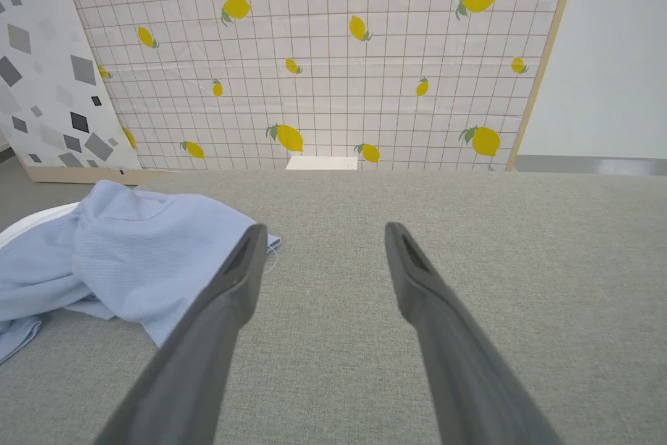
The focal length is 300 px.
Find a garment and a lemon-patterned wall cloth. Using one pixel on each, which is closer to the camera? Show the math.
Garment: at (121, 257), depth ≈ 22.7 cm
Lemon-patterned wall cloth: at (254, 82), depth ≈ 87.0 cm
Compare the depths: 22.7 < 87.0
Closer to the camera: garment
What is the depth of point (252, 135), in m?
0.97
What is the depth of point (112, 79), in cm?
91.3
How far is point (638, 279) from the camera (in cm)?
25.1
